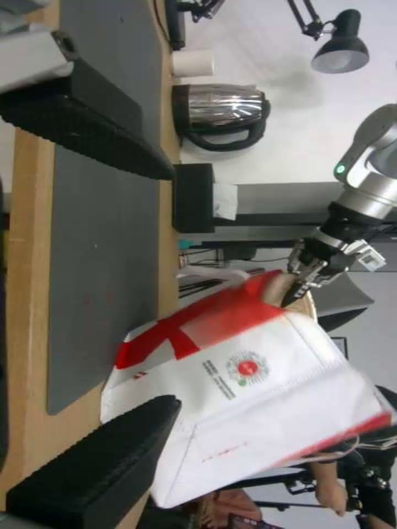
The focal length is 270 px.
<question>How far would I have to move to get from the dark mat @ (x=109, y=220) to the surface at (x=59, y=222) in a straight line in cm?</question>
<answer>~12.4 centimeters</answer>
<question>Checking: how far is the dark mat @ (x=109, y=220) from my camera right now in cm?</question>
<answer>~42.5 centimeters</answer>
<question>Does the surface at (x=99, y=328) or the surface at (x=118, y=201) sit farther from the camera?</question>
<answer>the surface at (x=118, y=201)</answer>
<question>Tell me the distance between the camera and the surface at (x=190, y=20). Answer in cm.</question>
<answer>~101.7 centimeters</answer>
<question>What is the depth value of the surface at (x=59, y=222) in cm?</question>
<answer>~30.4 centimeters</answer>
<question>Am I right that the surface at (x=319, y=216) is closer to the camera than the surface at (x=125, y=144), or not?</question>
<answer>no</answer>
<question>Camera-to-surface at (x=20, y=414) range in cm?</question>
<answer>~25.2 centimeters</answer>
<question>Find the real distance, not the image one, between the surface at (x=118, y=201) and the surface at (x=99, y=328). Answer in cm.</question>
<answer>~21.4 centimeters</answer>
